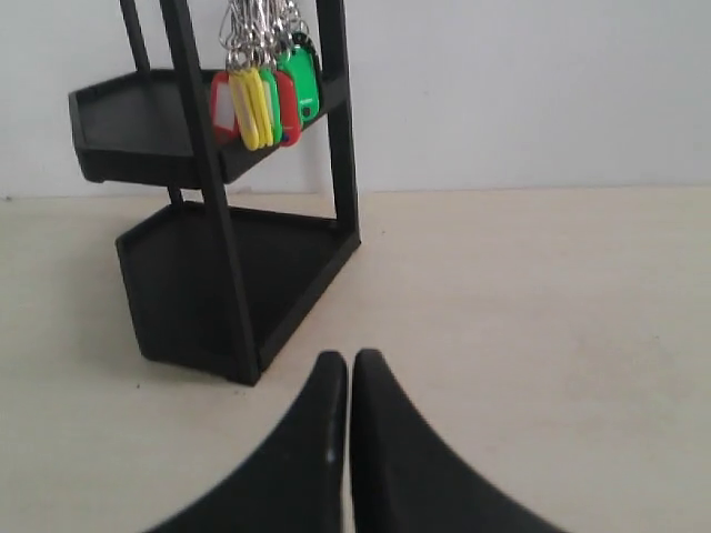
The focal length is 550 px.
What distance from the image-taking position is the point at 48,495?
0.334 metres

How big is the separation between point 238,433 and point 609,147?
20.72 inches

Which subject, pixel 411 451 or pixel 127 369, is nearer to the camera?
pixel 411 451

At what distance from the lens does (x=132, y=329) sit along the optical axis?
1.576ft

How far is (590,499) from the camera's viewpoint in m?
0.311

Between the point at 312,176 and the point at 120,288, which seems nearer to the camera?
the point at 120,288

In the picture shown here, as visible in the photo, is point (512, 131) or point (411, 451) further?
point (512, 131)

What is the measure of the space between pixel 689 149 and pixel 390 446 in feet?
2.268

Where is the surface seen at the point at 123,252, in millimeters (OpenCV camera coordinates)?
(-235, 8, 562)

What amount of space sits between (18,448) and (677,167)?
2.310 ft

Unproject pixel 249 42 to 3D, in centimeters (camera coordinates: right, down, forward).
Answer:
(-6.2, -11.9, 32.6)

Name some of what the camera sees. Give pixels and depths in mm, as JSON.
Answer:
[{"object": "rack", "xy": [233, 278], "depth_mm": 366}]

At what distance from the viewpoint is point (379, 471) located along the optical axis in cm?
7.3

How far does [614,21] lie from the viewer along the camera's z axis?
578 millimetres

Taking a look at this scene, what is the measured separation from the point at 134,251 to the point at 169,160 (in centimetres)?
27.5

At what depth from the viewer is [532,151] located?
0.659 metres

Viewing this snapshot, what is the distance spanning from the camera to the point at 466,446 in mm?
348

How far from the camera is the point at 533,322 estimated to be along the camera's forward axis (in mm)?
453
